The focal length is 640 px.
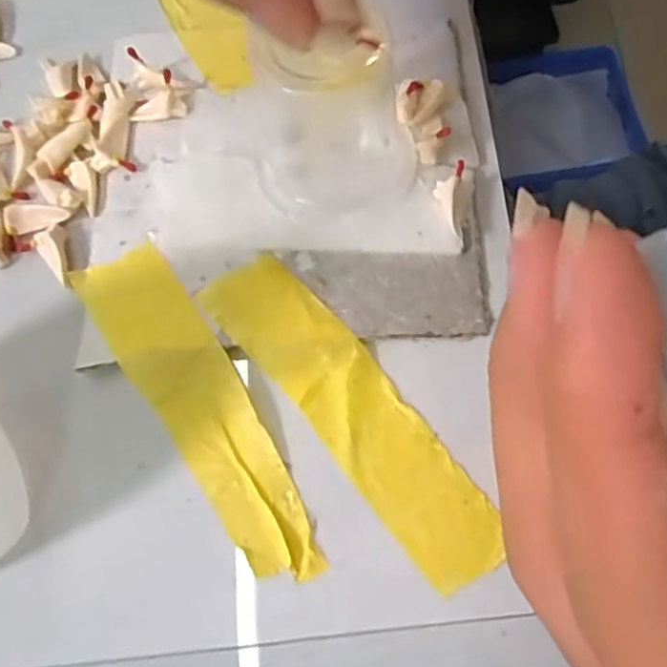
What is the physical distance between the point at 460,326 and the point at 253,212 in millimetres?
55

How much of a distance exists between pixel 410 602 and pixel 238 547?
0.036 meters

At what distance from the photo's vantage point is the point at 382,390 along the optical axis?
0.138 m

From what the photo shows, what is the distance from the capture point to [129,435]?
5.48 inches

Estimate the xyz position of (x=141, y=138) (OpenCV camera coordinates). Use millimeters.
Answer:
(-46, -47, 166)

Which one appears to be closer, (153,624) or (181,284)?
(153,624)

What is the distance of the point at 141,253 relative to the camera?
154 millimetres

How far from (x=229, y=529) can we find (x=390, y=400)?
0.043m

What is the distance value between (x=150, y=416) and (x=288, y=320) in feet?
0.118

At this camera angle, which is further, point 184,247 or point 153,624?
point 184,247

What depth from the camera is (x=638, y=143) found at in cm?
98.9

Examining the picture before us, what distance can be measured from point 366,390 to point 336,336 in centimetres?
1.4

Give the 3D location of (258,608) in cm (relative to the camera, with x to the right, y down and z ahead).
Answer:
(-1.5, 5.4, 12.3)

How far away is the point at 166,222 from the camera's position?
15.5cm

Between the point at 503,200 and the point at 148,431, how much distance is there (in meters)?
0.098

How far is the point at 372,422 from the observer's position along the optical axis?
135 millimetres

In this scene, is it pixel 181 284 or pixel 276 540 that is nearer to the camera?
pixel 276 540

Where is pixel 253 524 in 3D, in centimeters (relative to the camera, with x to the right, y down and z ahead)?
(-1.6, 3.9, 13.0)

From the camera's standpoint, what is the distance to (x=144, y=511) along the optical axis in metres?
0.134

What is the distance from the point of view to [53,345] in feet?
0.489

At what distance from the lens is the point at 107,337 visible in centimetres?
14.6
